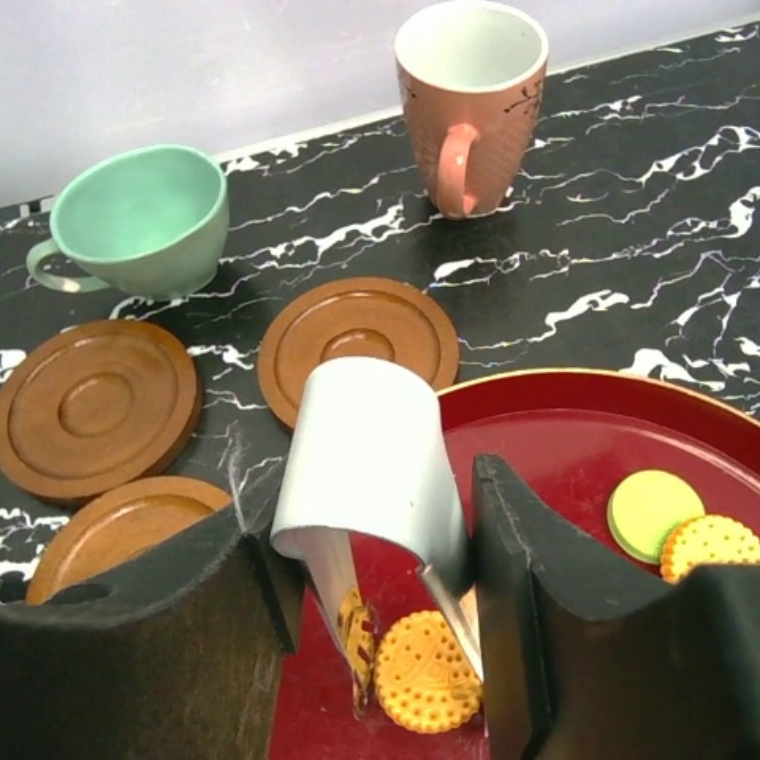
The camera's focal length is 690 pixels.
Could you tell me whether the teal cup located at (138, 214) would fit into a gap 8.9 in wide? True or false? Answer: true
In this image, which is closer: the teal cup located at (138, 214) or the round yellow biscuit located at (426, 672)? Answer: round yellow biscuit
